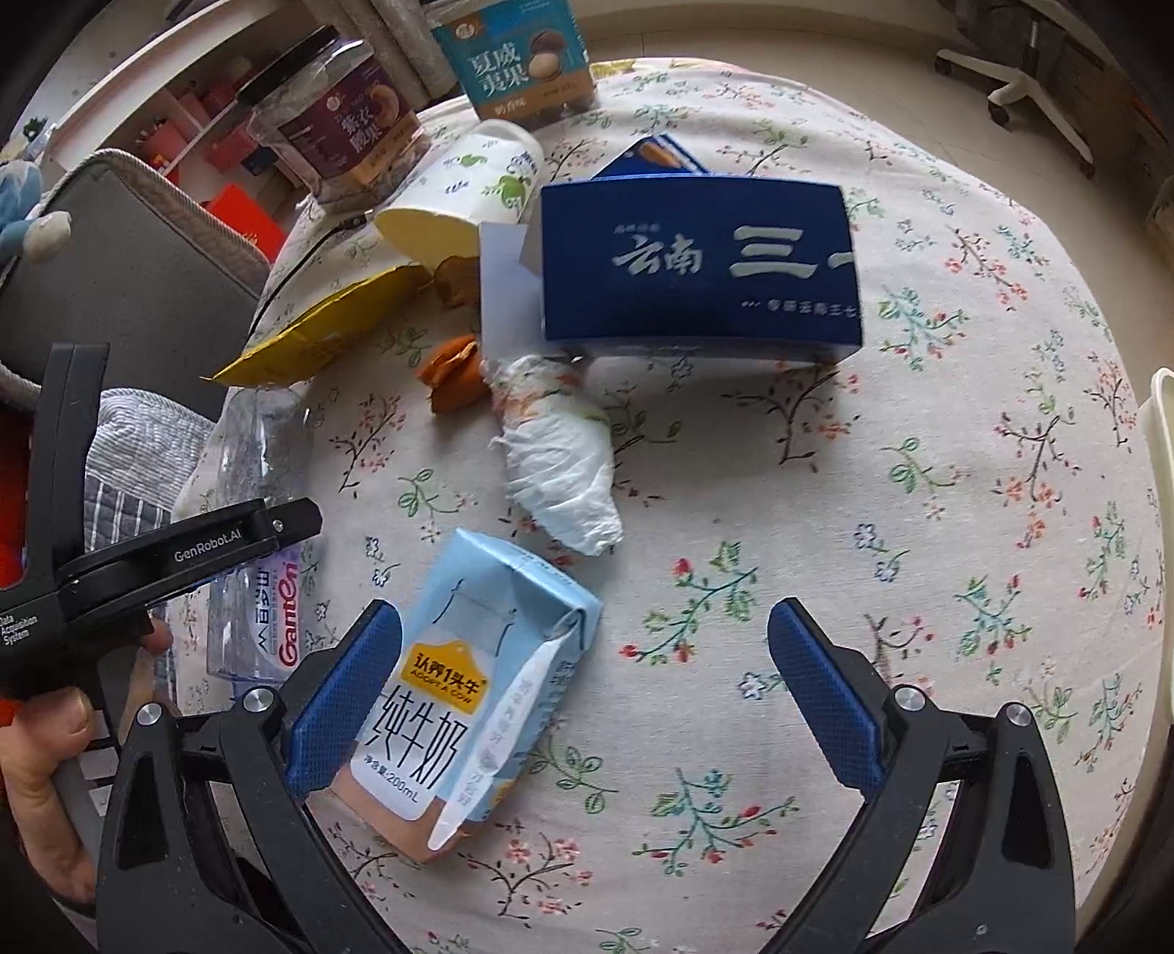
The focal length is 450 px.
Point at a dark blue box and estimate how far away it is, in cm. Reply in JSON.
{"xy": [696, 263], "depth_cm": 12.7}
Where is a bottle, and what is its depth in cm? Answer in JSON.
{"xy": [257, 476], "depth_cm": 23.0}
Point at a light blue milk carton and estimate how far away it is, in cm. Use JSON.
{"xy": [470, 683], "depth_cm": 13.6}
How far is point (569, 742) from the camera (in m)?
0.143
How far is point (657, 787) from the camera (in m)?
0.130
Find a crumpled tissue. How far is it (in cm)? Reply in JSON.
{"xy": [566, 455], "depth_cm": 15.1}
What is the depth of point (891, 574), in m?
0.131
